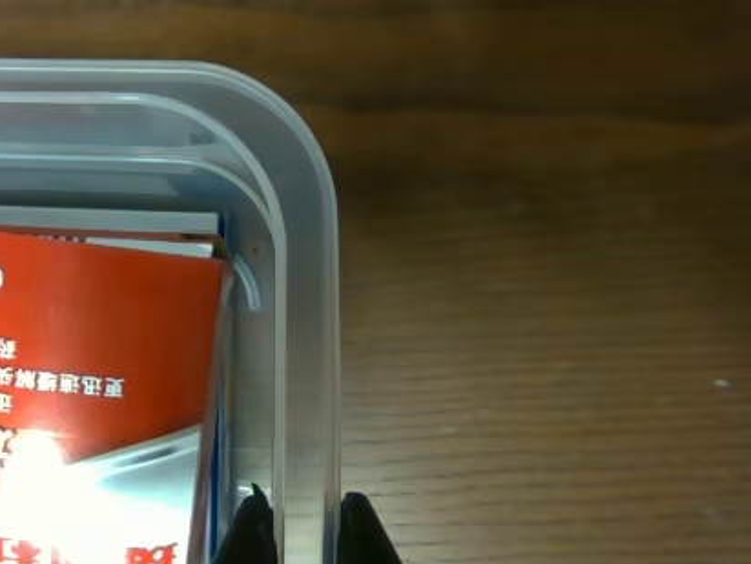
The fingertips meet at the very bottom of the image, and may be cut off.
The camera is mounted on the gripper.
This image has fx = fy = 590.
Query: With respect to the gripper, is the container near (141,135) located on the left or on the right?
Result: left
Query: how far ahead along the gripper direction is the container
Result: 10.7 cm
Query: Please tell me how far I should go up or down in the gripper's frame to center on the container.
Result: up: 5.0 cm
